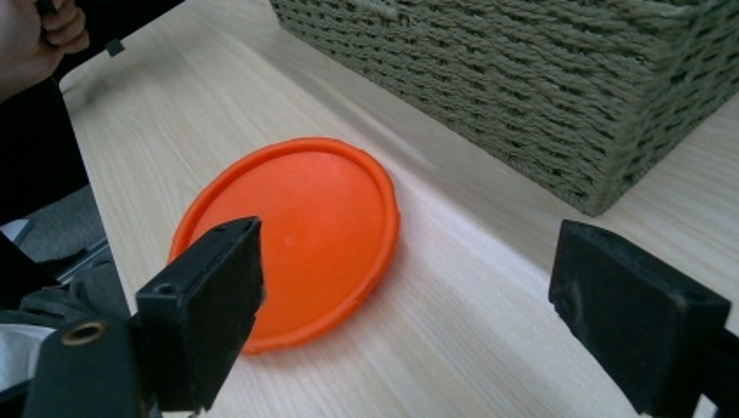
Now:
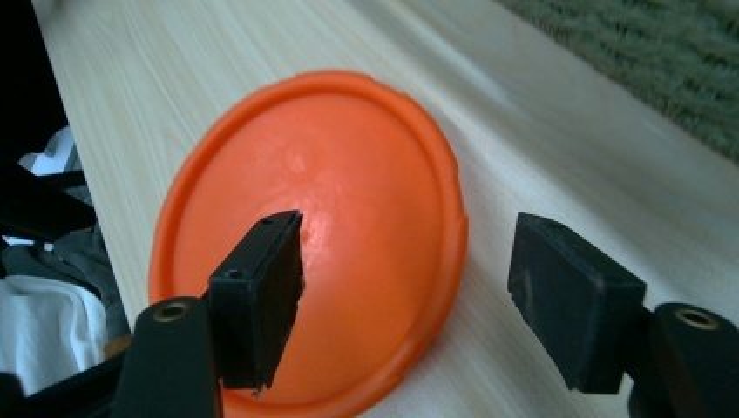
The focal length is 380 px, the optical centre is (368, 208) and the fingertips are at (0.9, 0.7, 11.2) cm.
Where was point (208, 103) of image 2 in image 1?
[217, 164]
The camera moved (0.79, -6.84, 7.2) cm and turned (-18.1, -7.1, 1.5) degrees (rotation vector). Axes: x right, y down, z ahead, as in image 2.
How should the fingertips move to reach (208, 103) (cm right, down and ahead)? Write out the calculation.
Same point in image 1: (217, 164)
Lens distortion: small
Corrected for the turn = (217, 164) rotated by (18.1, 7.1, -1.5) degrees = (256, 42)
Parallax in y = 42 - 103 = -61 px
Pixels from centre = 42 - 208 = -166 px
Depth = (focal length · move down - pixels from centre · move ahead) / parallax = (380 · (-6.84) - (-166) · 7.2) / (-61) = (-2599.2 - (-1195.2)) / (-61) = -1404 / (-61) = 23.0 cm
Right of the camera = (x - centre x) · depth / focal length = (208 - 368) · 23.0 / 380 = -9.7 cm
Down from the camera = (y - centre y) · depth / focal length = (103 - 208) · 23.0 / 380 = -6.4 cm
Offset = (right, down, depth) - fingertips = (-9.7, -6.4, 23.0) - (0.9, 0.7, 11.2) = (-10.6, -7.1, 11.8) cm
Between the fingers? no
